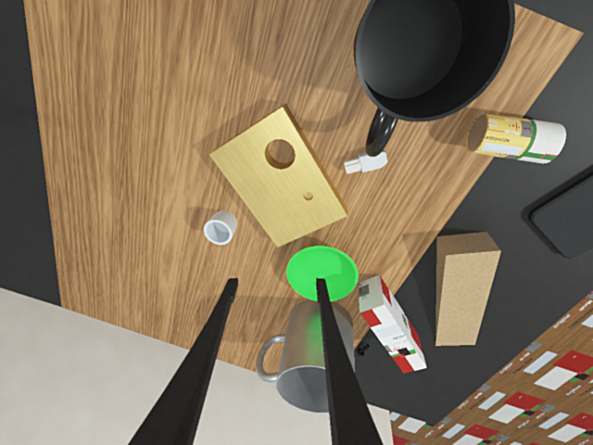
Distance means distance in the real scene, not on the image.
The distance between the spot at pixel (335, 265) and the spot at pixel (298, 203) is 10.0 centimetres.
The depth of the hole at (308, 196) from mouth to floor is 0.5 centimetres.
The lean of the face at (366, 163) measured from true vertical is 88°.
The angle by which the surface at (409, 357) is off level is 0°.
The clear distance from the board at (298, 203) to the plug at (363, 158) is 1.9 centimetres.
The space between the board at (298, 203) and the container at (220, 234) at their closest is 3.0 centimetres.
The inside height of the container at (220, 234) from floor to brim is 2.1 centimetres.
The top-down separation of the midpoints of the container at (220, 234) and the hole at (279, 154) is 11.6 centimetres.
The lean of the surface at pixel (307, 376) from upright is 0°.
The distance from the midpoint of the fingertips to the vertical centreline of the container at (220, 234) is 12.9 centimetres.
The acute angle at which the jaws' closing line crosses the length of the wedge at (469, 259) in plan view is 78°.
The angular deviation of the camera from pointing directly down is 31°.
